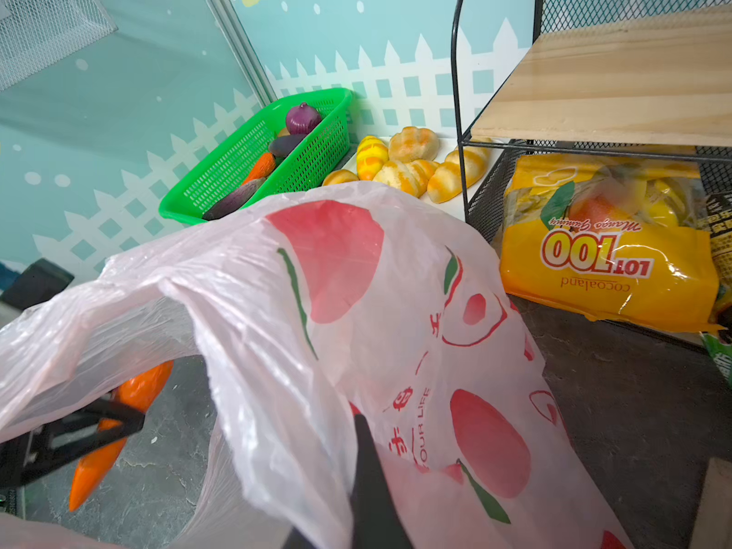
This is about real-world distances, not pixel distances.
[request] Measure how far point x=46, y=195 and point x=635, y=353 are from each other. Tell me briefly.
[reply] Point x=46, y=195 and point x=635, y=353 are 84.8 cm apart.
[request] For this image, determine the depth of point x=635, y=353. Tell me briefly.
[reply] The picture puts point x=635, y=353 at a depth of 26.3 cm.
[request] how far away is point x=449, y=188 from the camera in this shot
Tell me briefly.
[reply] Judging by eye, point x=449, y=188 is 42.7 cm from the camera.
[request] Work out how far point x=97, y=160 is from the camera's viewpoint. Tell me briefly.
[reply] The scene depth at point x=97, y=160 is 55.0 cm.
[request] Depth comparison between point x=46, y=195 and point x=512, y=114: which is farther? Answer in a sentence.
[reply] Out of point x=46, y=195 and point x=512, y=114, the one further from the camera is point x=46, y=195.
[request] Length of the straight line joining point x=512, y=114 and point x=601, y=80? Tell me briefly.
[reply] The distance from point x=512, y=114 to point x=601, y=80 is 5.7 cm.
